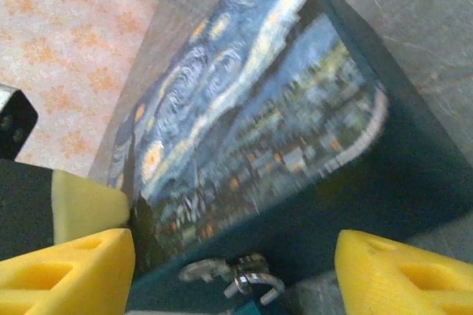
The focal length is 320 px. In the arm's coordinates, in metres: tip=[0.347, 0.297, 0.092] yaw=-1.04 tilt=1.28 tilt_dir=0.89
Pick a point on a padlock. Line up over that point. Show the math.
Padlock: at (257, 308)
Spot straight below the gripper: (243, 246)
Gap right in the picture: about -0.046 m, after correcting for the viewing angle (in raw pixels, the point is right of the landing spot)
Gap up in the picture: about -0.008 m
Picture right, in the arm's axes = (cos(yaw), sin(yaw)) = (cos(-1.04), sin(-1.04)) = (0.506, -0.862)
Picture up, in the arm's axes = (-sin(yaw), cos(yaw)) = (0.862, 0.506)
Move = gap right * picture right + gap up * picture up = -0.046 * (0.506, -0.862) + (-0.008) * (0.862, 0.506) = (-0.030, 0.036) m
Goal = tip + move = (0.347, 0.297) + (-0.030, 0.036) = (0.317, 0.333) m
Length of the move = sqrt((-0.030)^2 + 0.036^2) = 0.047 m
Already lined up (within 0.02 m)? 0.047 >= 0.02, so no
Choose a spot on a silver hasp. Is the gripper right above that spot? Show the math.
Silver hasp: at (215, 267)
Spot straight below the gripper: (243, 246)
Gap right in the picture: about -0.025 m
Gap up in the picture: about -0.001 m
Picture right, in the arm's axes = (cos(yaw), sin(yaw)) = (cos(-1.04), sin(-1.04)) = (0.506, -0.862)
Picture up, in the arm's axes = (-sin(yaw), cos(yaw)) = (0.862, 0.506)
Move = gap right * picture right + gap up * picture up = -0.025 * (0.506, -0.862) + (-0.001) * (0.862, 0.506) = (-0.014, 0.021) m
Goal = tip + move = (0.347, 0.297) + (-0.014, 0.021) = (0.333, 0.318) m
Length of the move = sqrt((-0.014)^2 + 0.021^2) = 0.025 m
Lined up (within 0.02 m)? 0.025 >= 0.02, so no
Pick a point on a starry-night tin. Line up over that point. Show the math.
Starry-night tin: at (256, 95)
Spot straight below the gripper: (243, 246)
Gap right in the picture: about 0.016 m
Gap up in the picture: about 0.046 m
Picture right, in the arm's axes = (cos(yaw), sin(yaw)) = (cos(-1.04), sin(-1.04)) = (0.506, -0.862)
Picture up, in the arm's axes = (-sin(yaw), cos(yaw)) = (0.862, 0.506)
Move = gap right * picture right + gap up * picture up = 0.016 * (0.506, -0.862) + 0.046 * (0.862, 0.506) = (0.048, 0.009) m
Goal = tip + move = (0.347, 0.297) + (0.048, 0.009) = (0.395, 0.306) m
Length of the move = sqrt(0.048^2 + 0.009^2) = 0.049 m
Already lined up (within 0.02 m)? 0.049 >= 0.02, so no
